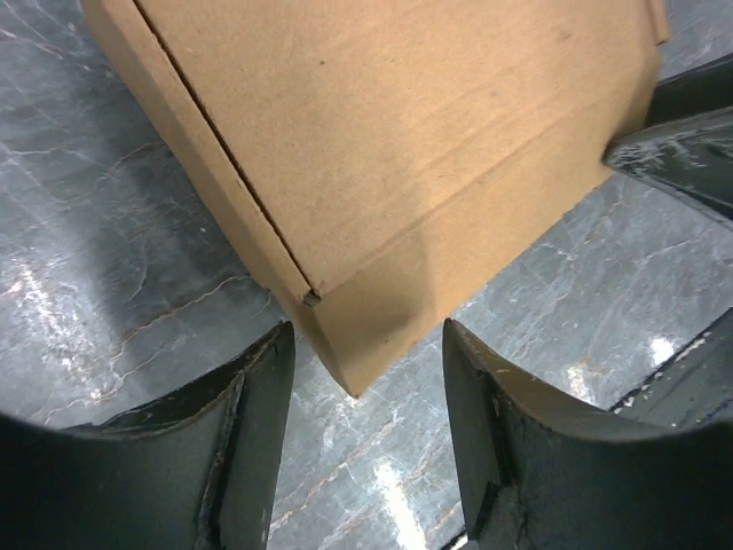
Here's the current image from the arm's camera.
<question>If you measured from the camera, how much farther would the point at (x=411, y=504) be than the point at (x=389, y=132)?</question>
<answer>8.2cm</answer>
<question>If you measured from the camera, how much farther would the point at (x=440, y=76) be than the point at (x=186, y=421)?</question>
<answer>5.8cm</answer>
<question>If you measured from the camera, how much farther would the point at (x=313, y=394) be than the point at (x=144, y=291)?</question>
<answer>3.1cm</answer>
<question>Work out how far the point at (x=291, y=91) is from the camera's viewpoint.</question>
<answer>11.0cm</answer>
